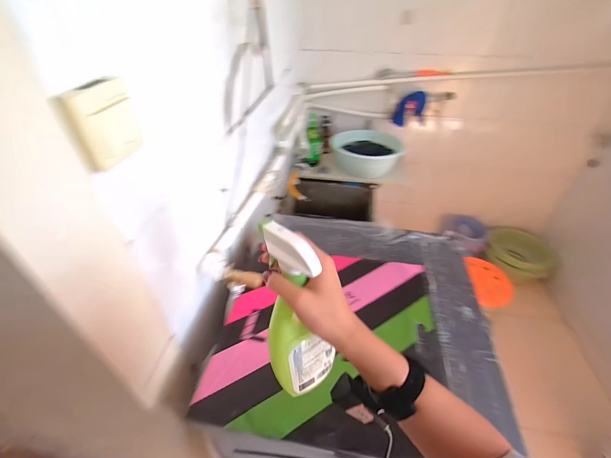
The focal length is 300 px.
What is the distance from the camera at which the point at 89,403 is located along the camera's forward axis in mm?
1084

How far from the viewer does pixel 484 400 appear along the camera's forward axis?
533 mm

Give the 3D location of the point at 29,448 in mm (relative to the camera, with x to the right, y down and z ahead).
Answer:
(-944, 751, 1023)

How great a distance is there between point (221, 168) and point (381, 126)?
1159mm

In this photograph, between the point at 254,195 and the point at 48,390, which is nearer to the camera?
the point at 254,195

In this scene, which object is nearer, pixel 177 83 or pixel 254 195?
pixel 177 83

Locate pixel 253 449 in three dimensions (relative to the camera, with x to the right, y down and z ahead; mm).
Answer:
(-105, 446, 604)

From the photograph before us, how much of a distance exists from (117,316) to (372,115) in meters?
1.496

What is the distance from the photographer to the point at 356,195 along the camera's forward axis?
1.446m

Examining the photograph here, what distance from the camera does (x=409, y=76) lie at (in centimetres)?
150.3

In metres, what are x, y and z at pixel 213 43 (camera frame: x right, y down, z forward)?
(-0.199, -0.399, 0.645)

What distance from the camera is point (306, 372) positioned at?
1.270ft

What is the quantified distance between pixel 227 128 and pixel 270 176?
0.957ft

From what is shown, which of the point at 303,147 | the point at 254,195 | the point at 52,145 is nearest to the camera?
the point at 52,145

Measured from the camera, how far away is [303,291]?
0.961 feet

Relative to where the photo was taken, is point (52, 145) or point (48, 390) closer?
point (52, 145)

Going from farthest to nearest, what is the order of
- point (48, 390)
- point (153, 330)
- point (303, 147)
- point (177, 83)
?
1. point (303, 147)
2. point (48, 390)
3. point (177, 83)
4. point (153, 330)

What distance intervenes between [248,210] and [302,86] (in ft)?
3.061

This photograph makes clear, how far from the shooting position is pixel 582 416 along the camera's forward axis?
1.158 m

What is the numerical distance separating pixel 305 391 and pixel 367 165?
4.071 feet

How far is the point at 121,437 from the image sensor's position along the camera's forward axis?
1094 mm

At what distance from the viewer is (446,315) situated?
66.7cm

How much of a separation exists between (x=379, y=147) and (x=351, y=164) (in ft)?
0.540
